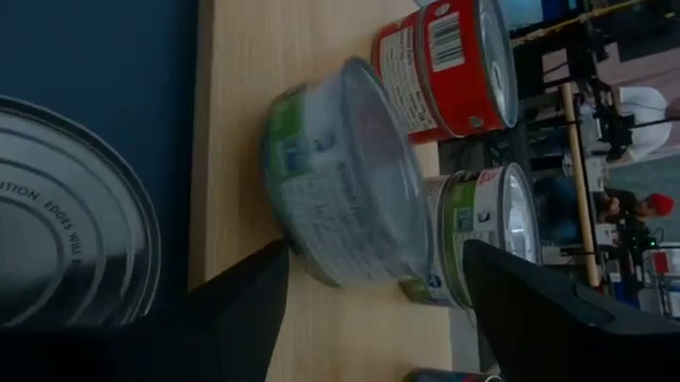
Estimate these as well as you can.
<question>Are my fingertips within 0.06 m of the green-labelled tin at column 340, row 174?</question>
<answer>yes</answer>
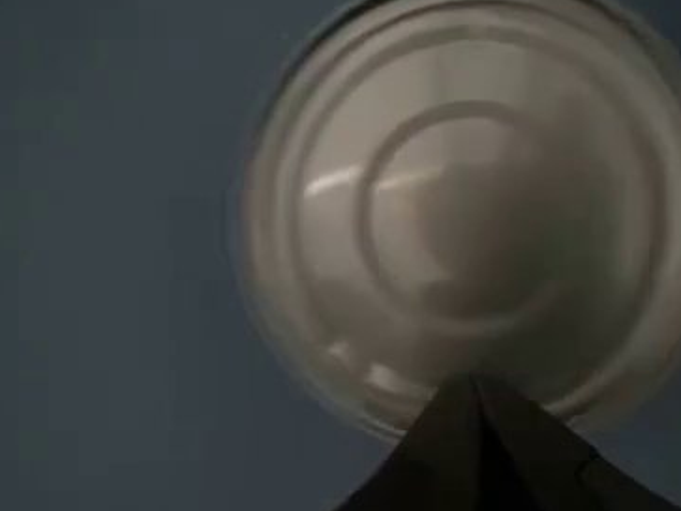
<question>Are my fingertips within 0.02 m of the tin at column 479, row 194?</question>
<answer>no</answer>
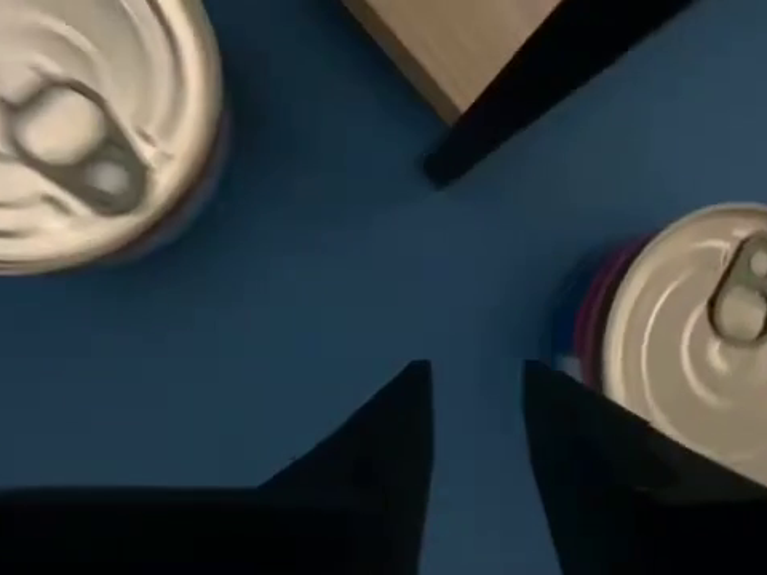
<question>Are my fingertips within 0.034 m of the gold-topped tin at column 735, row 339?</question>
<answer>no</answer>
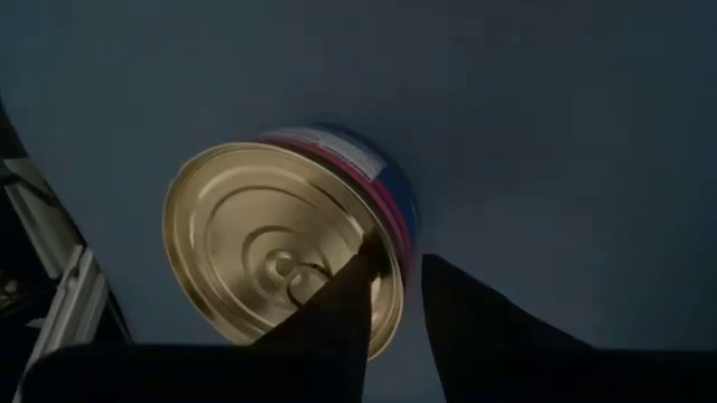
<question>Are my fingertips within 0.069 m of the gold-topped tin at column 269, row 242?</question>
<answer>yes</answer>
